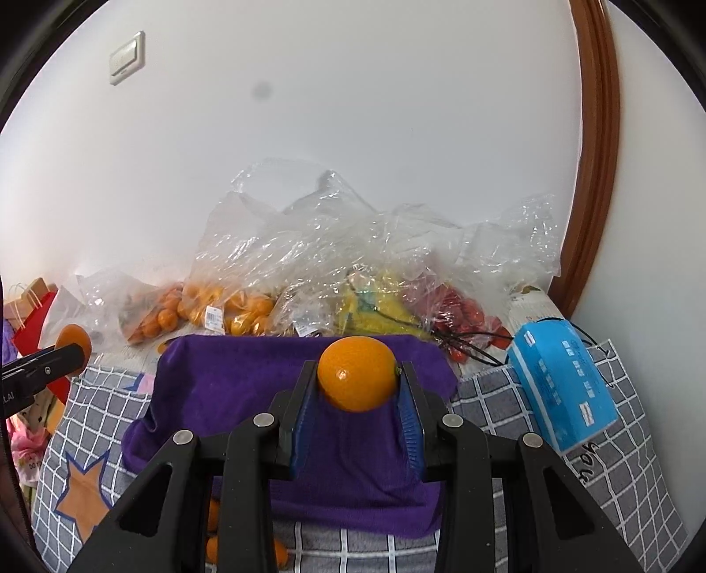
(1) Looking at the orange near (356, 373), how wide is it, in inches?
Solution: Roughly 1.2 inches.
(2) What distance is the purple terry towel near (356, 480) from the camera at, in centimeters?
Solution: Roughly 21.9 centimeters.
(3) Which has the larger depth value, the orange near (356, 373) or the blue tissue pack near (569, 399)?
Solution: The blue tissue pack.
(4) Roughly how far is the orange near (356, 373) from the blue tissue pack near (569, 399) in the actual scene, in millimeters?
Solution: Roughly 239 millimeters.
